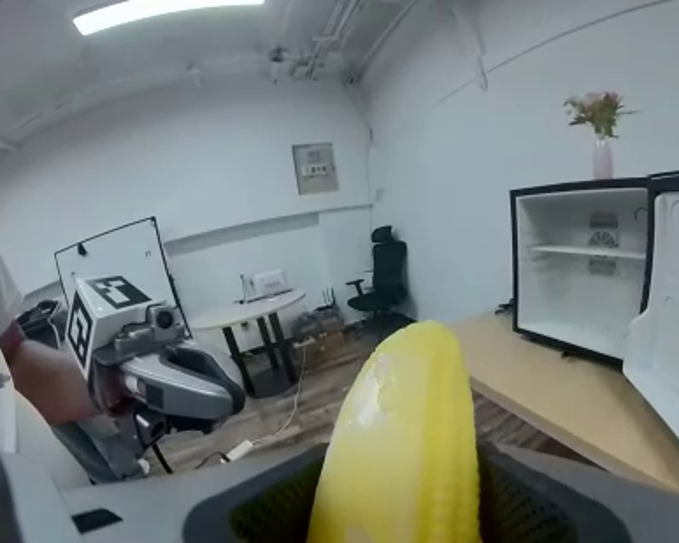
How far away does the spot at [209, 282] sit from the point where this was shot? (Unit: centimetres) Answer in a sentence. The camera depth at the spot at [209, 282] is 273.2cm.
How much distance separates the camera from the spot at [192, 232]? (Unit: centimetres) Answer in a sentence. The depth of the spot at [192, 232] is 262.5cm.
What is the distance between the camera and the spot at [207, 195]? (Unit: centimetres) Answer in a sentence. From the lens, the spot at [207, 195] is about 264.4cm away.
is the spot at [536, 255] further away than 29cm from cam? yes
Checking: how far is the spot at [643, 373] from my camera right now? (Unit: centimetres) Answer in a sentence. The spot at [643, 373] is at a depth of 28.1cm.
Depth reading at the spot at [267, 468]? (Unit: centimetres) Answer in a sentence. The range from the camera to the spot at [267, 468] is 8.0cm.
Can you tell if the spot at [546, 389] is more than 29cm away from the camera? yes
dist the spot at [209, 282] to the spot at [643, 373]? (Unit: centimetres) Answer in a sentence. A straight line from the spot at [209, 282] to the spot at [643, 373] would be 312.1cm long.
